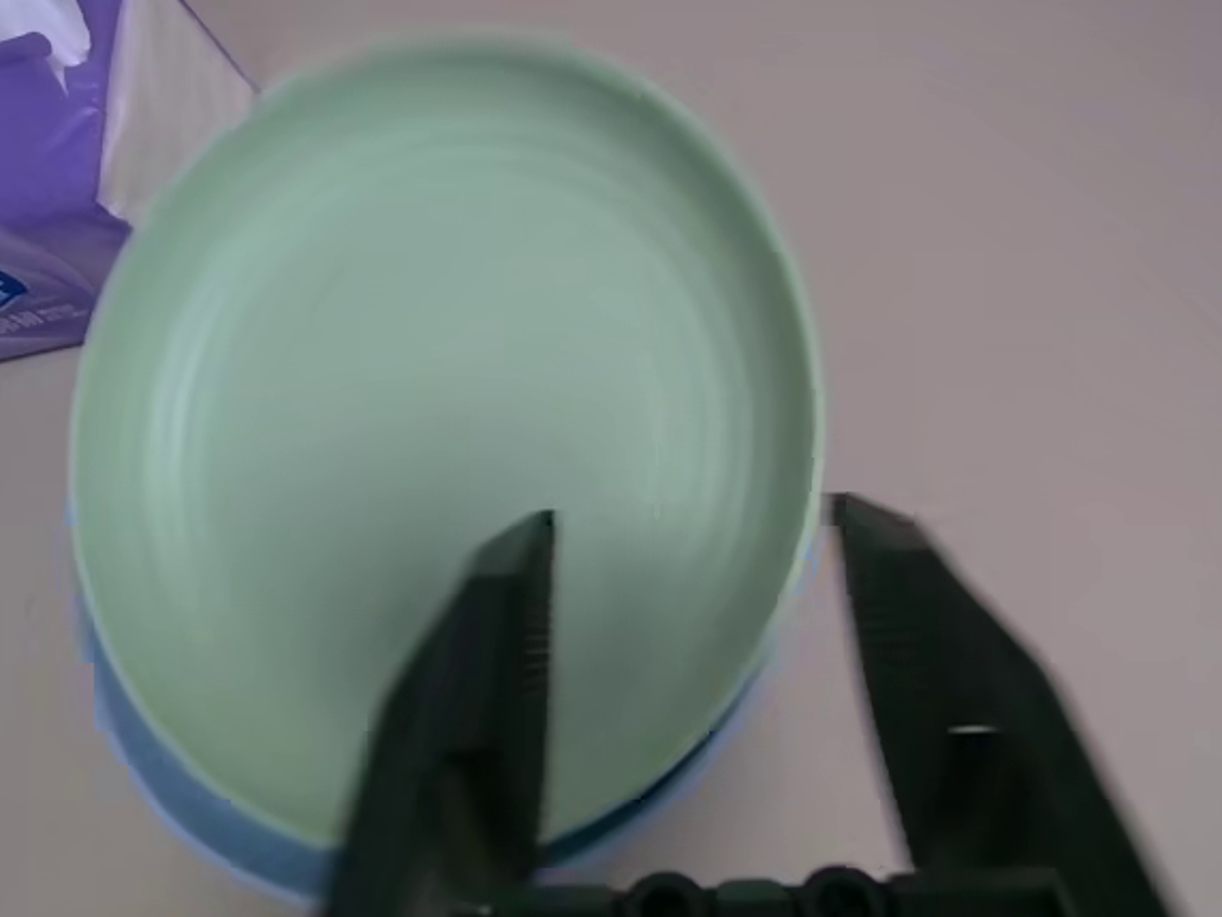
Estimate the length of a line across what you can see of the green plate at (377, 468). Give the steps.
Actual span ≈ 19.2 cm
Opposite edges: (71, 506), (822, 415)
Span in the image = √((822 − 71)² + (506 − 415)²) = 756 px
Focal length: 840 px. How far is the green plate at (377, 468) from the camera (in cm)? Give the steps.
Depth = focal length × actual span ÷ span in the image = 840 × 19.2 ÷ 756 = 21.3 cm
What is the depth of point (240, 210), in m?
0.230
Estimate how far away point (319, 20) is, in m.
0.297
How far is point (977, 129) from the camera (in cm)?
22.9
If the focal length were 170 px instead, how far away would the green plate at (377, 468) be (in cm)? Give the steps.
Depth = focal length × actual span ÷ span in the image = 170 × 19.2 ÷ 756 = 4.3 cm
